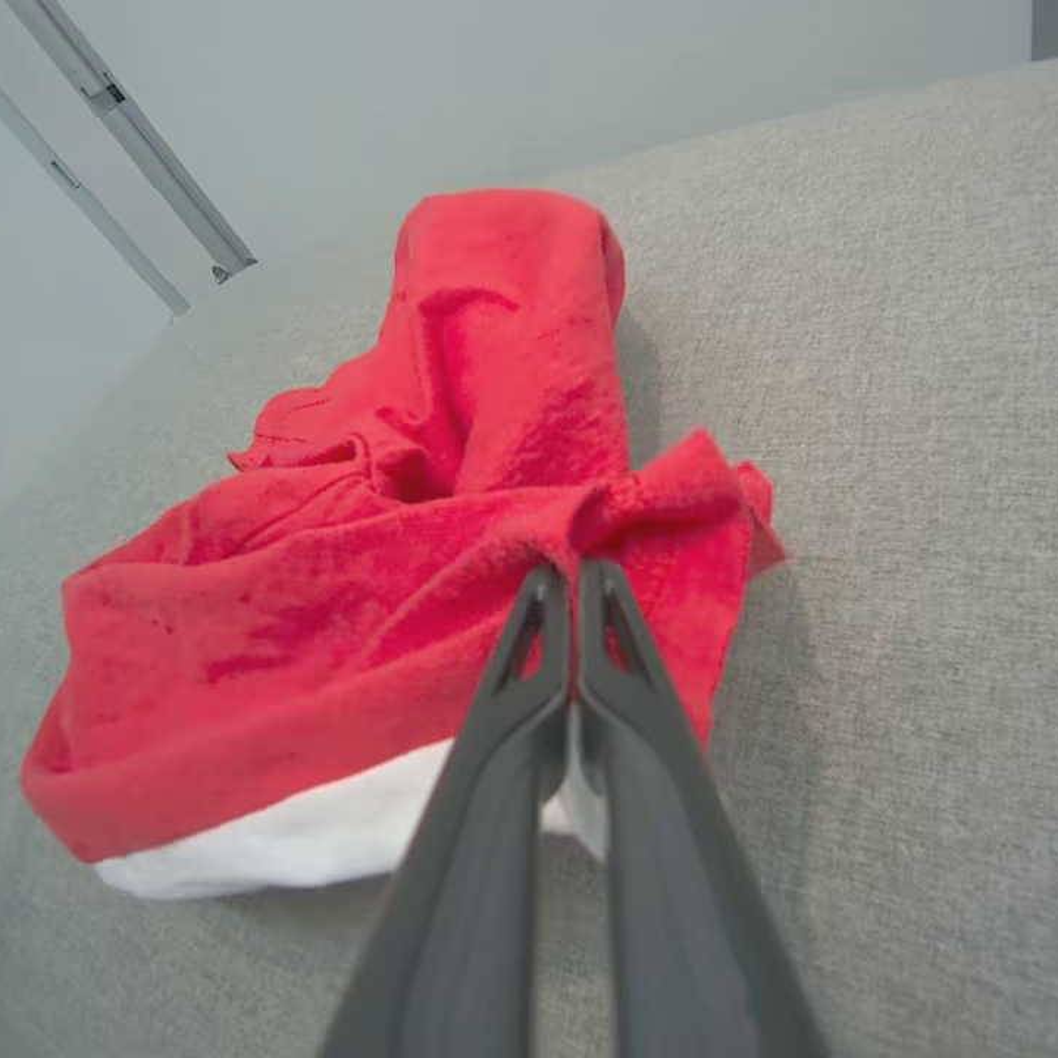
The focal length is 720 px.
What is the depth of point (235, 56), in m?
0.786
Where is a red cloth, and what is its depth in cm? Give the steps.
Pixel: (373, 588)
Opposite edges: (165, 897), (625, 405)
Size in pixels = √((625 − 165)² + (897 − 405)²) = 674 px
Actual size ≈ 15.8 cm
Distance = focal length × actual size ÷ size in pixels = 720 × 15.8 ÷ 674 = 16.9 cm
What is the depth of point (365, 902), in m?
0.185
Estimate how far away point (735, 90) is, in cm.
62.4
